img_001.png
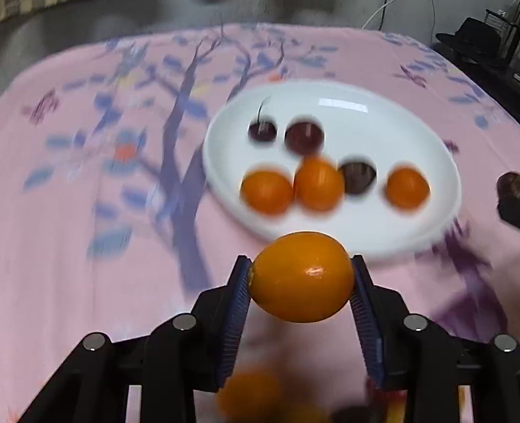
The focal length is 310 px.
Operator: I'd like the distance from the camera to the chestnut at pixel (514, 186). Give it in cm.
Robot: 14.8
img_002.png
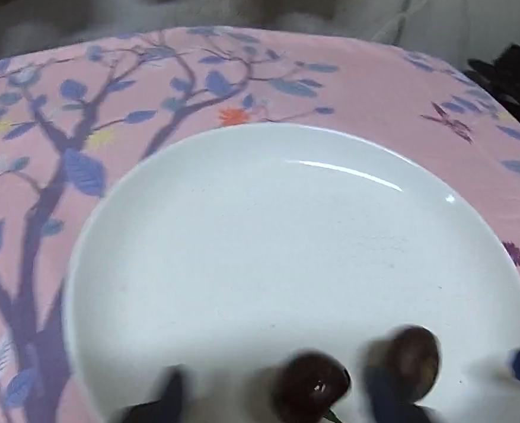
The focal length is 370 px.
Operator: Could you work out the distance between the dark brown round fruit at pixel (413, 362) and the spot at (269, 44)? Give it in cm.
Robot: 41.5
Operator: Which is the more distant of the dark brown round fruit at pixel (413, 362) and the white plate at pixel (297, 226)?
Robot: white plate
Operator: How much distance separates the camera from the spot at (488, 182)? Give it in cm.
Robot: 31.1
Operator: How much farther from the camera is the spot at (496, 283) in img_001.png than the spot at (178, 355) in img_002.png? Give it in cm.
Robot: 5.9
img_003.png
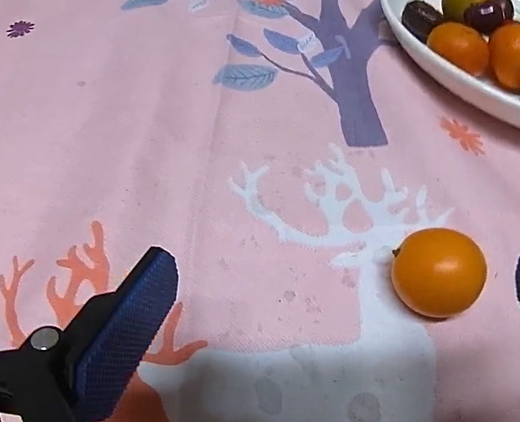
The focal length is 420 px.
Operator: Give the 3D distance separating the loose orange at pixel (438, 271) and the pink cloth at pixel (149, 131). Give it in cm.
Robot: 16.2
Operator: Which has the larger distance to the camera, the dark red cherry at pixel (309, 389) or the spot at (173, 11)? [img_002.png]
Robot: spot at (173, 11)
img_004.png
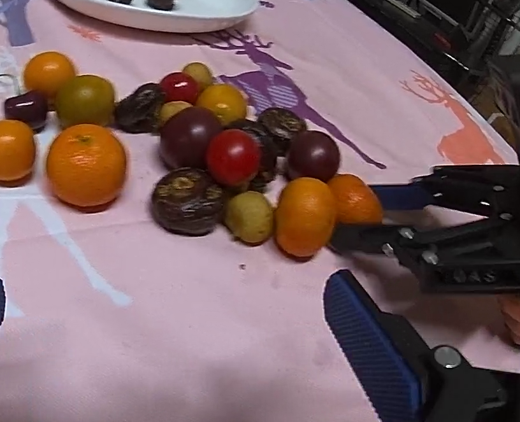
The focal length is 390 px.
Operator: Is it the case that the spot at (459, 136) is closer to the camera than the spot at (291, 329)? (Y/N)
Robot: N
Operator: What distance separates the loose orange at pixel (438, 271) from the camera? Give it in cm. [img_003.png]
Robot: 14.5
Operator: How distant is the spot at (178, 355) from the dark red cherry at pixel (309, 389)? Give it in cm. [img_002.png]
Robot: 6.8
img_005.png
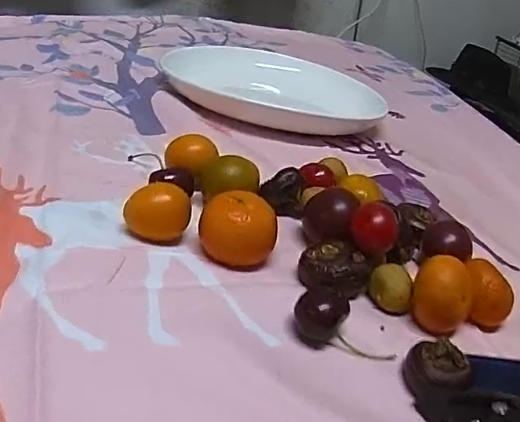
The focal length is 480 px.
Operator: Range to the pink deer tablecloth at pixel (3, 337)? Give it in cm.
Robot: 19.1
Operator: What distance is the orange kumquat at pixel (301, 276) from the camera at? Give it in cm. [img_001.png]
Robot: 10.4
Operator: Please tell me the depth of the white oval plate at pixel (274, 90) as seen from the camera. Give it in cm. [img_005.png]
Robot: 58.3
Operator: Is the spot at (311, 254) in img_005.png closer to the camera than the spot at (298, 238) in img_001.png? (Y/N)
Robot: N
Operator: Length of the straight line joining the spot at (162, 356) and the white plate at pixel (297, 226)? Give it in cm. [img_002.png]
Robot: 11.4
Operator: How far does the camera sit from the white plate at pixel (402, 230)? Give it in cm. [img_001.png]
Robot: 25.0
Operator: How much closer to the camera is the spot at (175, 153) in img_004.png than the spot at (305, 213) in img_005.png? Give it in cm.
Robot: 9.0
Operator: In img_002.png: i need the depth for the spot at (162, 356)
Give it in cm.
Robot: 15.5
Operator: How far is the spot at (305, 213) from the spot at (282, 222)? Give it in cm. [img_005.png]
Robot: 3.0
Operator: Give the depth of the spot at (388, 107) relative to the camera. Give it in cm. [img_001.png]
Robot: 34.2
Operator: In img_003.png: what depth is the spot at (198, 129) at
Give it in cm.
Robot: 22.4
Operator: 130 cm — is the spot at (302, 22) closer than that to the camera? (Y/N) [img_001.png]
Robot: Y
